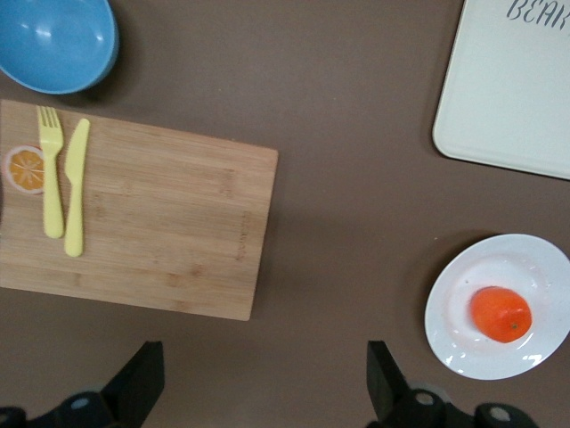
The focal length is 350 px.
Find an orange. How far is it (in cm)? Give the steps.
Pixel: (501, 316)
Edge pixels: (485, 333), (515, 293)
Size in pixels = sqrt((515 - 485)^2 + (333 - 293)^2) = 50 px
Real size ≈ 6.9 cm
Depth = focal length * real size / size in pixels = 350 * 6.9 / 50 = 48.3 cm
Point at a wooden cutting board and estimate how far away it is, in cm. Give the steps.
Pixel: (176, 201)
Edge pixels: (118, 302), (146, 126)
Size in pixels = sqrt((146 - 118)^2 + (302 - 126)^2) = 178 px
Real size ≈ 23.4 cm
Depth = focal length * real size / size in pixels = 350 * 23.4 / 178 = 46.0 cm
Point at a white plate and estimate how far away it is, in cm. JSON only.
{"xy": [523, 263], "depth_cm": 49.0}
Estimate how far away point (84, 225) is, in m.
0.43
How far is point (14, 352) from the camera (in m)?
0.47
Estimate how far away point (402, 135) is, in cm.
44.8
